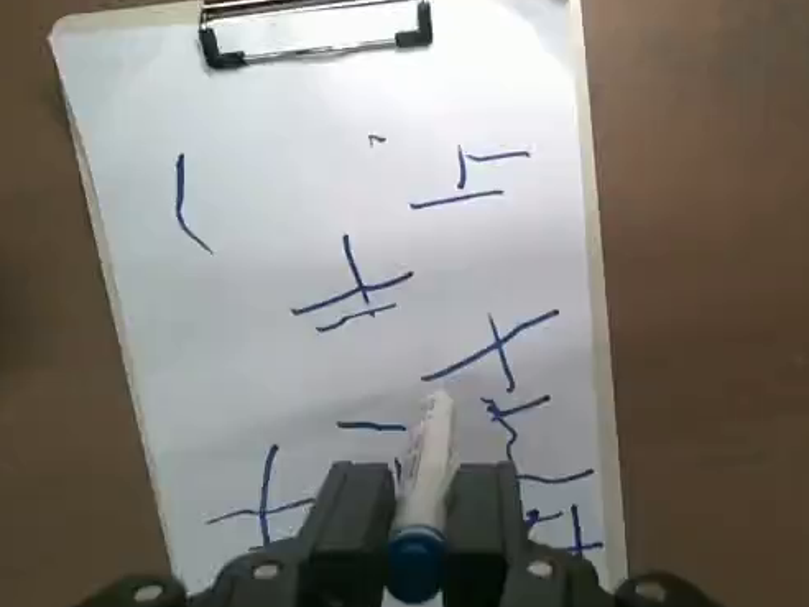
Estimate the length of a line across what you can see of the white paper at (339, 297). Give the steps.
Actual span: about 21.5 cm
Opposite edges: (116, 315), (589, 277)
Span in pixels = sqrt((589 - 116)^2 + (315 - 277)^2) = 475 px
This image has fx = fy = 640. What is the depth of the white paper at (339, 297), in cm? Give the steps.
Depth = focal length * actual span / span in pixels = 640 * 21.5 / 475 = 29.0 cm
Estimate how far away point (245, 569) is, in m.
0.101
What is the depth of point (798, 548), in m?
0.320
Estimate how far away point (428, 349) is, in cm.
29.3
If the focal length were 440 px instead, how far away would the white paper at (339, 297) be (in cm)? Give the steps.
Depth = focal length * actual span / span in pixels = 440 * 21.5 / 475 = 19.9 cm
